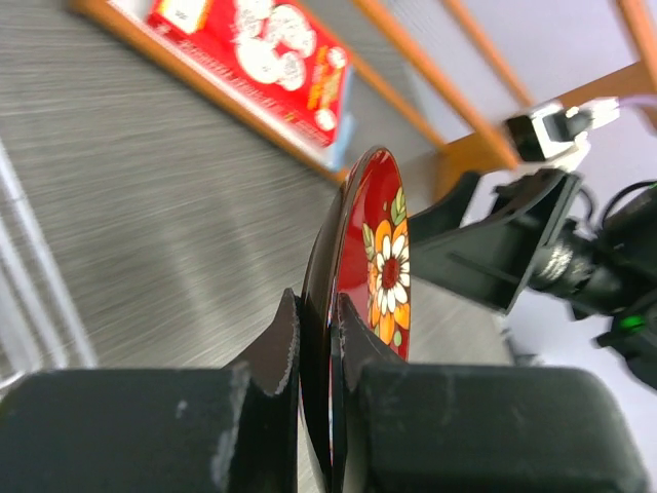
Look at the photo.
The distance from the camera to the dark red patterned plate seen at (387,256) is twenty-three centimetres.
Measured from the camera, the spot at (183,407) is three centimetres away.
Depth-wise, the flat red-and-white packet seen at (258,50) exceeds the spot at (71,28) by seven centimetres.
Looking through the camera, the spot at (476,347) is about sixty-two centimetres away.
